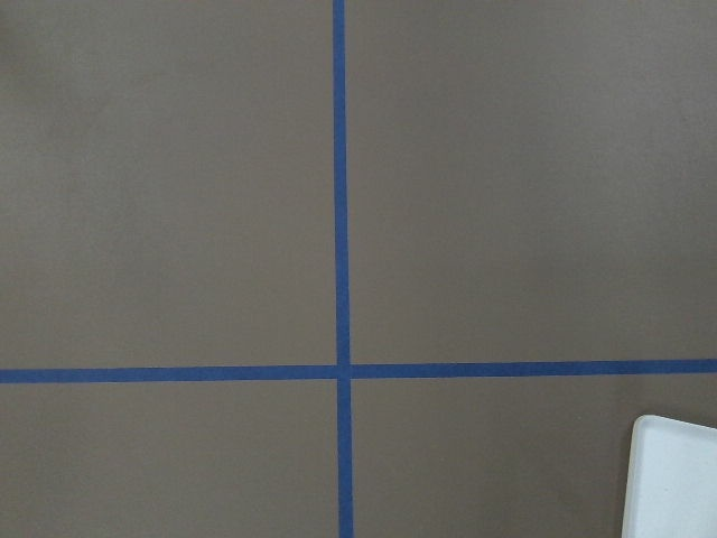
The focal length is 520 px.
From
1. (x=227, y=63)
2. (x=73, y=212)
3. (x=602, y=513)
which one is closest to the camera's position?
(x=602, y=513)

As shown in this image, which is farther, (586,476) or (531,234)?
(531,234)

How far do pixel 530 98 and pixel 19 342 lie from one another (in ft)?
1.433

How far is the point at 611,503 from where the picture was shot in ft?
1.174

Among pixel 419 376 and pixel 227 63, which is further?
pixel 227 63

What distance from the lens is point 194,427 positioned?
370 millimetres

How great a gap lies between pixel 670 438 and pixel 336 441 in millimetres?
234

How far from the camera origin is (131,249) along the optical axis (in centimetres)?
39.8

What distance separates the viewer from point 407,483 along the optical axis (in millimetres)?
361

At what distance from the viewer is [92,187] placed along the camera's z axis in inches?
16.08

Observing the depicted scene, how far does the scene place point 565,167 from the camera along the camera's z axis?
0.410 metres

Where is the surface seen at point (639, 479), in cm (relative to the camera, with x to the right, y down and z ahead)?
(19.3, 14.3, 35.8)

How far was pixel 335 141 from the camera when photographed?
416 millimetres

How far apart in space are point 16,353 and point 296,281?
0.212 meters

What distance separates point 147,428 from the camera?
1.214 ft

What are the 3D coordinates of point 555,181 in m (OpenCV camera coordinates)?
(0.153, -0.071, 0.408)

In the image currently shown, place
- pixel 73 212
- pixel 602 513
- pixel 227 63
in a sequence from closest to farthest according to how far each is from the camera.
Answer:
pixel 602 513, pixel 73 212, pixel 227 63

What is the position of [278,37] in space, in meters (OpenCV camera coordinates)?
(-0.067, -0.196, 0.436)

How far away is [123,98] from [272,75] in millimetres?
123

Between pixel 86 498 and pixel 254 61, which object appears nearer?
pixel 86 498

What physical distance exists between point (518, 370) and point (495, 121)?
196 mm

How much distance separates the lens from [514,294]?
0.389 m

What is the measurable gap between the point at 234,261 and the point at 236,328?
0.051m
